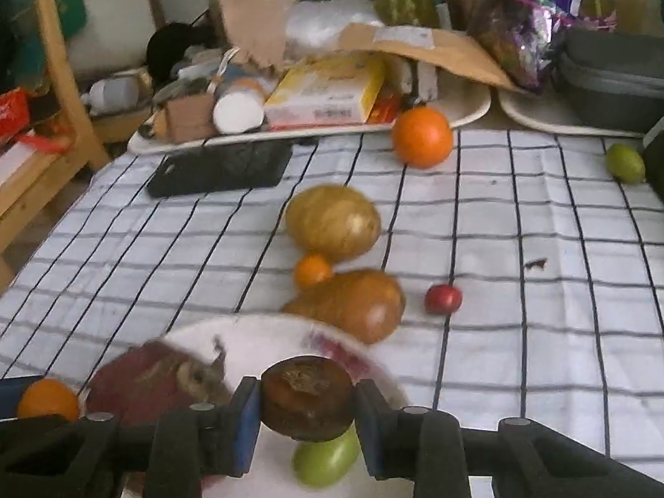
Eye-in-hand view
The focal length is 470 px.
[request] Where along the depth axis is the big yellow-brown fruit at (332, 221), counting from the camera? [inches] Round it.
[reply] Depth: 12 in.
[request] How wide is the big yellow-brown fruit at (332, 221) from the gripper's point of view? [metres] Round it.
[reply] Roughly 0.06 m.
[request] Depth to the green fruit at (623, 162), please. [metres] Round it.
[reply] 0.30 m, roughly.
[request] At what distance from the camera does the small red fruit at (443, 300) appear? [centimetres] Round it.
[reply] Maybe 26 cm.
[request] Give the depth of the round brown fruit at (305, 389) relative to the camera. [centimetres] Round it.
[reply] About 13 cm.
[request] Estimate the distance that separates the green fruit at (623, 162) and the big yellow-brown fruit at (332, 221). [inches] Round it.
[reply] 9 in or so.
